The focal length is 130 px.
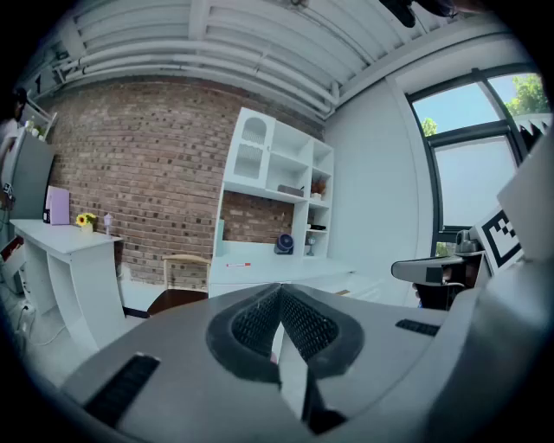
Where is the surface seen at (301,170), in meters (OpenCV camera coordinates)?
(0.215, -0.486, 1.210)

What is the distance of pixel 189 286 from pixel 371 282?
1.456 meters

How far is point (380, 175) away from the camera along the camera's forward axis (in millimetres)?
925

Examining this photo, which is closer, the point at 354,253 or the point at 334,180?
the point at 354,253

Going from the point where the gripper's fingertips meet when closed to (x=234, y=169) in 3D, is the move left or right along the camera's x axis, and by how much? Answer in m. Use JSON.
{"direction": "left", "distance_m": 0.322}

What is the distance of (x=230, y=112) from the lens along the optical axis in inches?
42.64

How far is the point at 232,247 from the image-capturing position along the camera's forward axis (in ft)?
3.478

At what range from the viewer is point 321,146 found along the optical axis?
122.8 centimetres

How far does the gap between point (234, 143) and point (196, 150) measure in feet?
1.498

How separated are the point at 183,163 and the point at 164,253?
0.776 metres

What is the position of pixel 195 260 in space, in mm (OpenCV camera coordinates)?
(-655, 312, 890)

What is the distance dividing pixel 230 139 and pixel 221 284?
1240mm

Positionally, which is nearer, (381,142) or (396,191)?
(396,191)

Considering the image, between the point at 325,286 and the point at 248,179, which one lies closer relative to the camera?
the point at 325,286

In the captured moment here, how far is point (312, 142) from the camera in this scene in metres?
1.140

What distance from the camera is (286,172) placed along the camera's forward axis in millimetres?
1283

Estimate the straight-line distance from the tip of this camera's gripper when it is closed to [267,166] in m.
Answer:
0.939

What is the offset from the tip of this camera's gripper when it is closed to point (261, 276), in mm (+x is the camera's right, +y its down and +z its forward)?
(-94, 223, 495)

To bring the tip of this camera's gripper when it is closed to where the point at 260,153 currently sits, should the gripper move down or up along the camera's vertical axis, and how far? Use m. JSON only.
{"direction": "up", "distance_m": 0.556}

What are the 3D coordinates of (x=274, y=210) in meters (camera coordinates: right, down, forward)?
(-0.047, -0.095, 1.316)

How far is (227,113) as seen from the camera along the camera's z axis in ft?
3.511

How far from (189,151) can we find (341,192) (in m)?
1.511

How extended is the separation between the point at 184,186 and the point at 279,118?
4.263 ft

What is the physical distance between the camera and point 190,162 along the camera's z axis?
3.120 ft

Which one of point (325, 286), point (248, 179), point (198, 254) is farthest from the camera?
point (198, 254)

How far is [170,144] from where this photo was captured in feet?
2.805

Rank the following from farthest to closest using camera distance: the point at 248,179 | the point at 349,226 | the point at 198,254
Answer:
the point at 349,226
the point at 198,254
the point at 248,179
